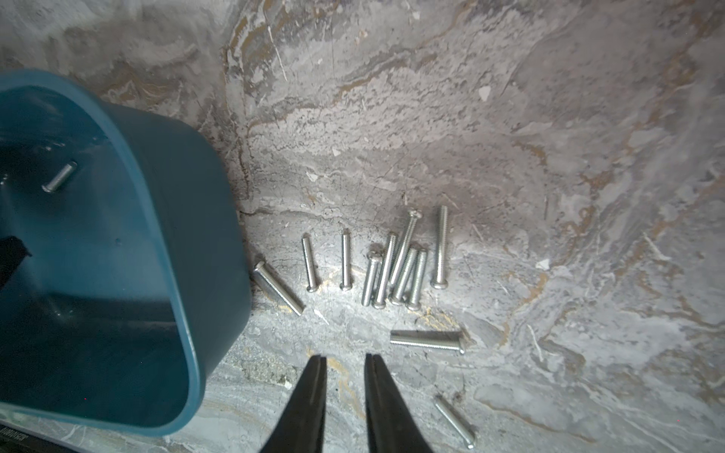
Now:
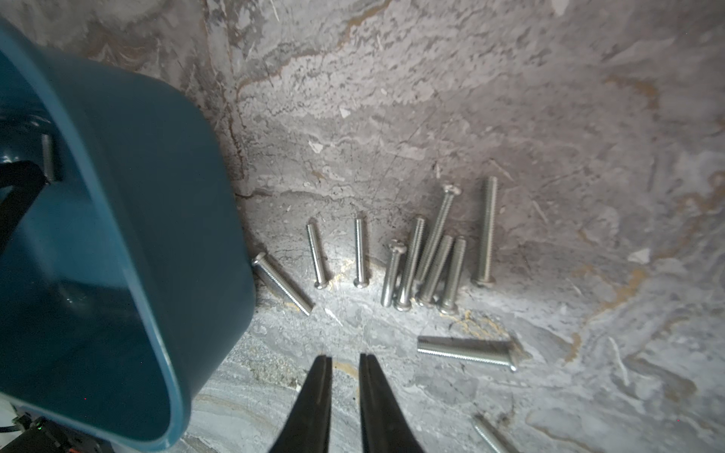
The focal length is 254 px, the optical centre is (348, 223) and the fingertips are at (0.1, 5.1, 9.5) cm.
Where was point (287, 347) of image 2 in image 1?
[278, 346]
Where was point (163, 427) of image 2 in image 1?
[177, 409]
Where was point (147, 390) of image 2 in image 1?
[150, 386]
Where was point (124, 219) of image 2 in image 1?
[168, 232]
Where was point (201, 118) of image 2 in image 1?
[214, 148]
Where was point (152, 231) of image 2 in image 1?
[184, 242]
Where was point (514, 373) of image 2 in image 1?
[464, 357]
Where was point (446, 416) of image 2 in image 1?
[413, 399]
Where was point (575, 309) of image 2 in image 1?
[504, 304]
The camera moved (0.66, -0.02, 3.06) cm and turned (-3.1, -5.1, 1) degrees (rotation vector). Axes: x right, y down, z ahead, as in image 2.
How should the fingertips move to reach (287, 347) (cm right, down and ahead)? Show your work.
Match in image 1: (278, 346)
Lens distortion: small
Corrected for the turn = (278, 346) rotated by (3.1, 5.1, -1) degrees = (305, 328)
Disparity in y = 328 - 347 = -19 px
Pixels from centre = 328 - 223 = 105 px
Depth = (focal length × move down - pixels from centre × move ahead) / disparity = (254 × (-0.02) - 105 × 3.06) / (-19) = (-5.08 - 321.3) / (-19) = -326.38 / (-19) = 17.2 cm
Right of the camera ≈ -4.1 cm
Down from the camera ≈ 7.8 cm
Offset = (right, down, depth) - fingertips = (-4.1, 7.8, 17.2) - (0.1, 5.1, 9.5) = (-4.2, 2.7, 7.7) cm
Is that point where the fingertips would close? no
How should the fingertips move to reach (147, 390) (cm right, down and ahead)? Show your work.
Match in image 1: (150, 386)
Lens distortion: small
Corrected for the turn = (150, 386) rotated by (3.1, 5.1, -1) degrees = (192, 361)
Disparity in x = 192 - 147 = 45 px
Pixels from centre = 192 - 348 = -156 px
Depth = (focal length × move right - pixels from centre × move ahead) / disparity = (254 × 0.66 - (-156) × 3.06) / 45 = (167.64 - (-477.36)) / 45 = 645 / 45 = 14.3 cm
Right of the camera ≈ -11.3 cm
Down from the camera ≈ 8.8 cm
Offset = (right, down, depth) - fingertips = (-11.3, 8.8, 14.3) - (0.1, 5.1, 9.5) = (-11.4, 3.7, 4.8) cm
Is that point where the fingertips would close? no
